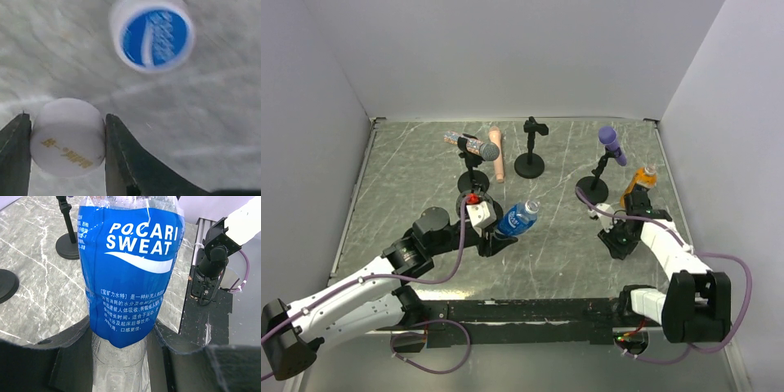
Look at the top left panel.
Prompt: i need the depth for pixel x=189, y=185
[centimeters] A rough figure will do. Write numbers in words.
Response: Eight centimetres

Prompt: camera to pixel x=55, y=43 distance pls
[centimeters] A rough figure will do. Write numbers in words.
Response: Fifteen centimetres

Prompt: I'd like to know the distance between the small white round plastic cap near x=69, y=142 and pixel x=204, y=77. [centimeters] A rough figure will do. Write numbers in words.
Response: Seven centimetres

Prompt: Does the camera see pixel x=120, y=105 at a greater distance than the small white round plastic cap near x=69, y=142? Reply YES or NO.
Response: YES

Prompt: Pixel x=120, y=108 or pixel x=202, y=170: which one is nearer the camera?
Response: Pixel x=120, y=108

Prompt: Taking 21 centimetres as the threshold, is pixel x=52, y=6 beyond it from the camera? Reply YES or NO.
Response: NO

